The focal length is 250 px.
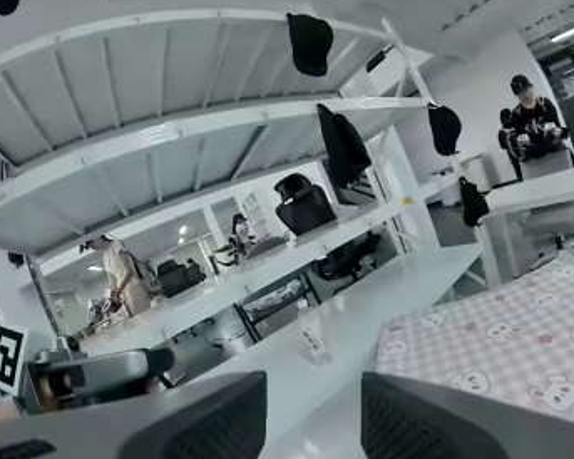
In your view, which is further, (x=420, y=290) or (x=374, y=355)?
(x=420, y=290)

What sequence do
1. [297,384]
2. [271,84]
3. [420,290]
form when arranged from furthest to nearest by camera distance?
[271,84] → [420,290] → [297,384]

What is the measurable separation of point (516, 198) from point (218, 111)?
69.02 inches

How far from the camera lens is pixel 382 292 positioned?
44.81 inches

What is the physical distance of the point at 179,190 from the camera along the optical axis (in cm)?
112.4

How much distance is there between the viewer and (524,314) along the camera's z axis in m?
0.464

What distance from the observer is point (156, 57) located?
2.632 ft

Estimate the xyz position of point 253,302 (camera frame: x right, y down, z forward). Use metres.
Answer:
(-0.209, 0.440, 1.496)

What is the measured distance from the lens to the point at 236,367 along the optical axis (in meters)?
0.965

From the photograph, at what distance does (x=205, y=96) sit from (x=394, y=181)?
1.253 metres

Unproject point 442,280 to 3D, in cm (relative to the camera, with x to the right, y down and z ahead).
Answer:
(69.6, 22.1, 99.1)

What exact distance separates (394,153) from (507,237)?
44.02 inches

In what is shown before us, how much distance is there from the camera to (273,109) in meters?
0.734

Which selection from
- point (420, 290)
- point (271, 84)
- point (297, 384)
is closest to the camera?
point (297, 384)

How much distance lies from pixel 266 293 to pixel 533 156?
7.551 ft

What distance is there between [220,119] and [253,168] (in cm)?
60.7

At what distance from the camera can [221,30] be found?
80.2 cm

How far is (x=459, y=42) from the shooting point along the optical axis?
111.98 inches

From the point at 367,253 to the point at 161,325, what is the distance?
1711 mm

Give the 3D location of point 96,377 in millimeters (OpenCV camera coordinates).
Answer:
(-168, 122, 171)

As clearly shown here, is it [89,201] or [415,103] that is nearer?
[89,201]

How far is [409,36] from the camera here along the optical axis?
2.428 meters

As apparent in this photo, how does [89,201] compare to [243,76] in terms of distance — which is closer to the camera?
[89,201]
